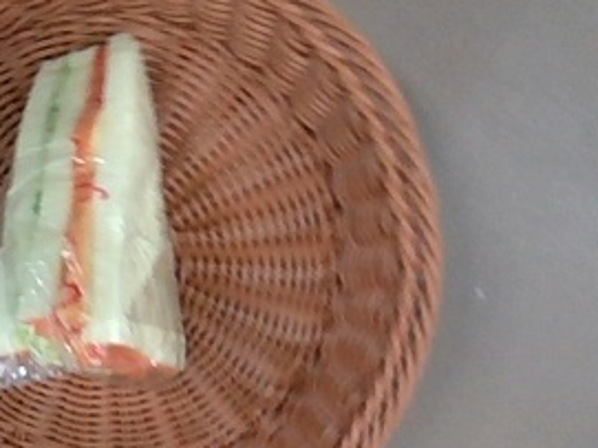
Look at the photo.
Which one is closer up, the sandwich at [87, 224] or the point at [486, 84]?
sandwich at [87, 224]
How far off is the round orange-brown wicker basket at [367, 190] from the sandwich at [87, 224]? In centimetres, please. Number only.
12.1
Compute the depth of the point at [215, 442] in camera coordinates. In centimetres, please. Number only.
40.8
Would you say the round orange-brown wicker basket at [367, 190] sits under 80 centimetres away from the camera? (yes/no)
Yes.
